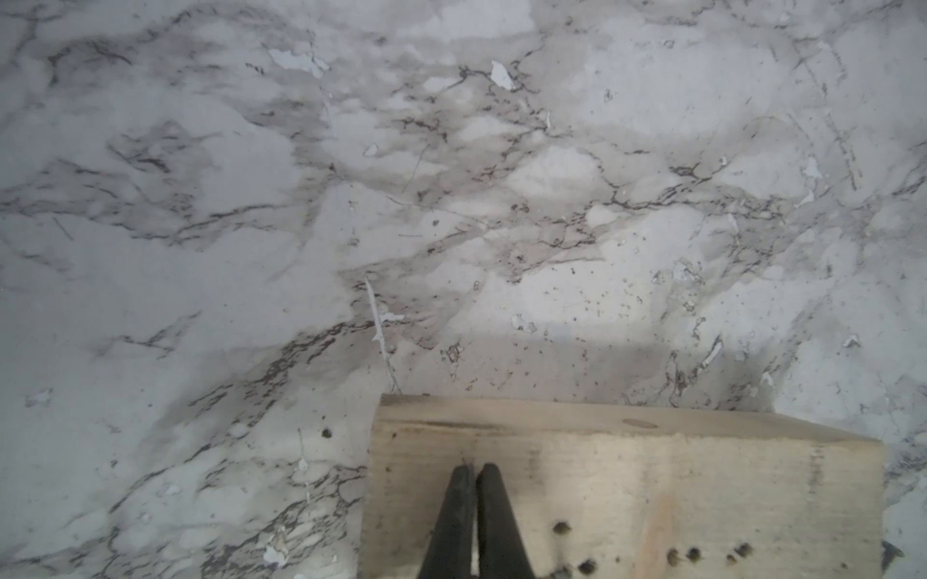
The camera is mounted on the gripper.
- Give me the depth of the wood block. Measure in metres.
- About 0.100m
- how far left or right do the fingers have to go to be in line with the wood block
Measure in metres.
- Right by 0.066m
